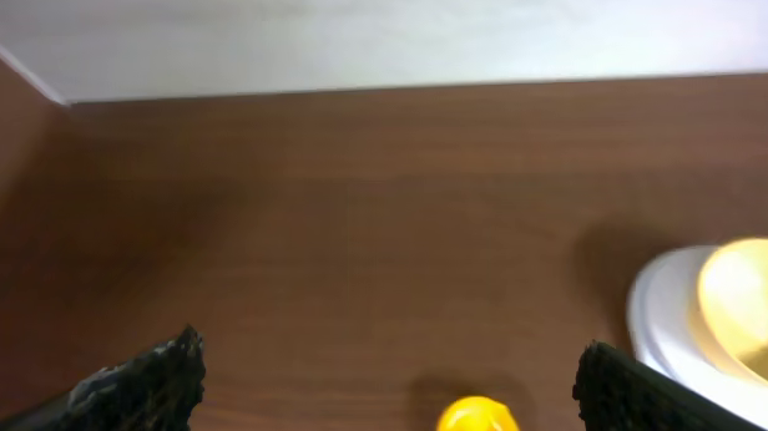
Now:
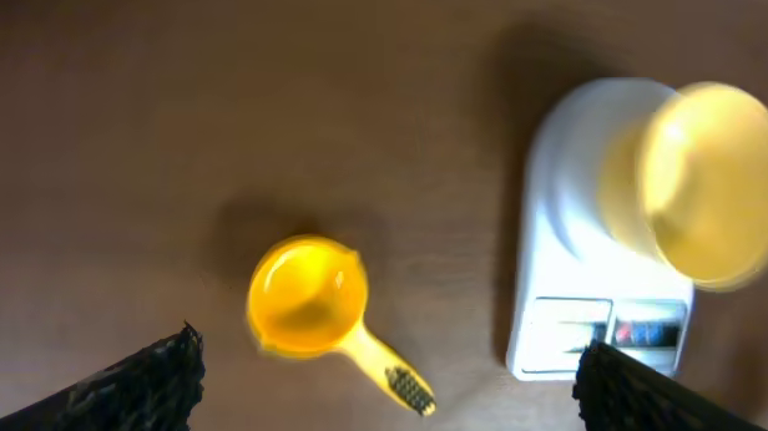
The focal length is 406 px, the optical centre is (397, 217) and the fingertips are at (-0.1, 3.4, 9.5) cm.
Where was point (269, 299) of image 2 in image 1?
out of view
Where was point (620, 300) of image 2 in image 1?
out of view
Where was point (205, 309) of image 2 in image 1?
out of view
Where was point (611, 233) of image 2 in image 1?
[717, 368]
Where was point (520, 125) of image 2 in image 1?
[613, 299]
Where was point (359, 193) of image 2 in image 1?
[499, 363]
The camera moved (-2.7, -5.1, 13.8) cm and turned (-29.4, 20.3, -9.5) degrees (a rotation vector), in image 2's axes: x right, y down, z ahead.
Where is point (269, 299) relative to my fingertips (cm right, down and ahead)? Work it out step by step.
Same point in image 1: out of view, so can't triangulate
Depth by eye ≈ 23.4 cm
Right of the camera = (x - centre x) × depth / focal length = (269 - 397) × 23.4 / 406 = -7.4 cm
Down from the camera = (y - centre y) × depth / focal length = (299 - 217) × 23.4 / 406 = 4.7 cm
From the fingertips = (right, down, depth) - fingertips = (-7.4, 4.7, 23.4) - (-0.1, 3.4, 9.5) = (-7.3, 1.3, 13.9) cm
Would closing now pinch that exact spot? no
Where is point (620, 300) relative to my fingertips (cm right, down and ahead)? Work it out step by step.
Same point in image 1: out of view, so can't triangulate
Depth by eye ≈ 29.9 cm
Right of the camera ≈ 16.6 cm
Down from the camera ≈ 6.2 cm
From the fingertips = (right, down, depth) - fingertips = (16.6, 6.2, 29.9) - (-0.1, 3.4, 9.5) = (16.7, 2.8, 20.4) cm
Would closing now pinch that exact spot? no
